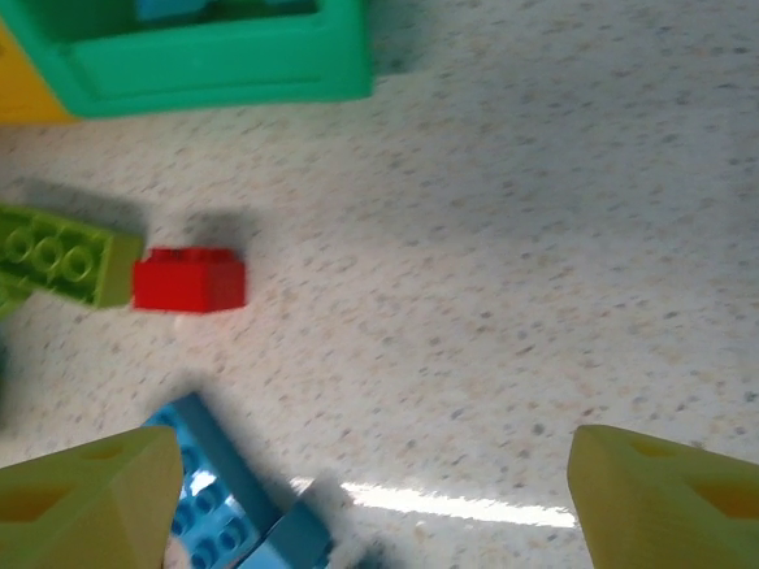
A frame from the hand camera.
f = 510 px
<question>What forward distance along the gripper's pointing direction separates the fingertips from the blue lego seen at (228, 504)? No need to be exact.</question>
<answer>0.06 m</answer>
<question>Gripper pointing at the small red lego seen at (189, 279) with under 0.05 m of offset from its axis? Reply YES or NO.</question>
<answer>NO</answer>
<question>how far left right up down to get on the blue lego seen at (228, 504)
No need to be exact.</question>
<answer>0.05 m to the left, then 0.10 m down</answer>
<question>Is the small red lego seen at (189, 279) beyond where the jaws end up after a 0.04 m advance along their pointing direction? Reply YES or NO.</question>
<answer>YES</answer>
